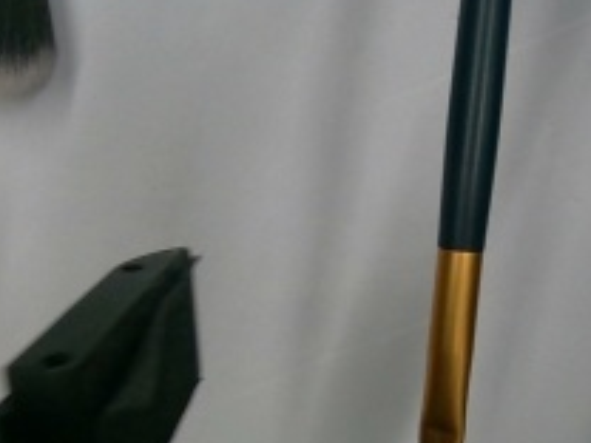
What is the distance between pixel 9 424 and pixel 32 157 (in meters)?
0.11

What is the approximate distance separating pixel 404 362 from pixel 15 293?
0.11 m

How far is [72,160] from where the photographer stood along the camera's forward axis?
6.57 inches

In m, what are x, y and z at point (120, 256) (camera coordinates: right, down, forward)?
(-0.046, 0.010, 0.169)

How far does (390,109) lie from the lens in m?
0.15

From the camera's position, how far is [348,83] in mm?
155

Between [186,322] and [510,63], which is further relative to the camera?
[510,63]

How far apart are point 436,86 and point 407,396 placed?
8.2 cm

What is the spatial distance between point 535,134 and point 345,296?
0.209 feet

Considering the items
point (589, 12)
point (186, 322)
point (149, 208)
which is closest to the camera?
point (186, 322)

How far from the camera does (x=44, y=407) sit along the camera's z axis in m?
0.07

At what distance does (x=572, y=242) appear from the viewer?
0.499 feet

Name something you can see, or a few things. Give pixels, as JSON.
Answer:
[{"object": "slim brush", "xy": [467, 132]}]

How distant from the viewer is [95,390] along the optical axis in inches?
2.68

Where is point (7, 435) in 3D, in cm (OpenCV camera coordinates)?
(-3.0, 2.3, 6.7)

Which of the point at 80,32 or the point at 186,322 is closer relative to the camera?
the point at 186,322

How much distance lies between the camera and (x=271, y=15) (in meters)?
0.15

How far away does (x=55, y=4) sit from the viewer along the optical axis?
162mm
